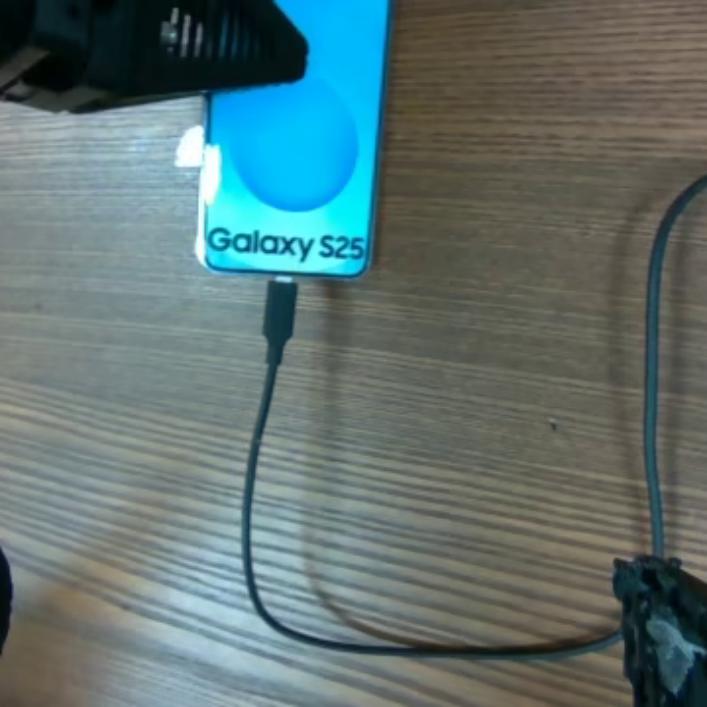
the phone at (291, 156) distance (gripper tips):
0.179 metres
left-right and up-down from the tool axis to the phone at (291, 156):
left: 0.011 metres, up: 0.039 metres
